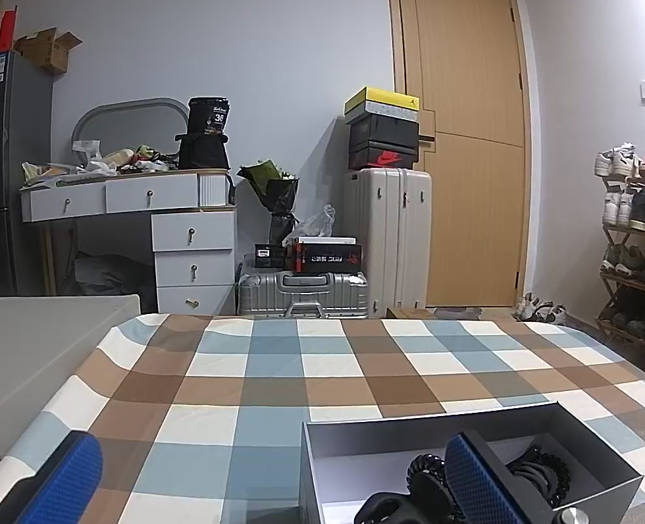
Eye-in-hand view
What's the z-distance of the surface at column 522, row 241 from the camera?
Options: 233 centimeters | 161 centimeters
233 centimeters
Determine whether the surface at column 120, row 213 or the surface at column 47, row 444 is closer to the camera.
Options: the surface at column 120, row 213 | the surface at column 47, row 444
the surface at column 47, row 444
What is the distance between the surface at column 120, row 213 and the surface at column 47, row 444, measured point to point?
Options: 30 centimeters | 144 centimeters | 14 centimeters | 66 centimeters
144 centimeters
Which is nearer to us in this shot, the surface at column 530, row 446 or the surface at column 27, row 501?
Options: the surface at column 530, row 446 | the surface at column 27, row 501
the surface at column 27, row 501
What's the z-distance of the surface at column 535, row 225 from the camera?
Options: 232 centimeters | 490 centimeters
232 centimeters
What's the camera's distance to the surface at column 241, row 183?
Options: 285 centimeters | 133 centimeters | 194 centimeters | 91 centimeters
194 centimeters
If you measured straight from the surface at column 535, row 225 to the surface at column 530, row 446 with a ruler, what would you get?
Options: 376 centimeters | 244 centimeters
244 centimeters
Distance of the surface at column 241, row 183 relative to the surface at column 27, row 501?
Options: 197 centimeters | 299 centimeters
197 centimeters
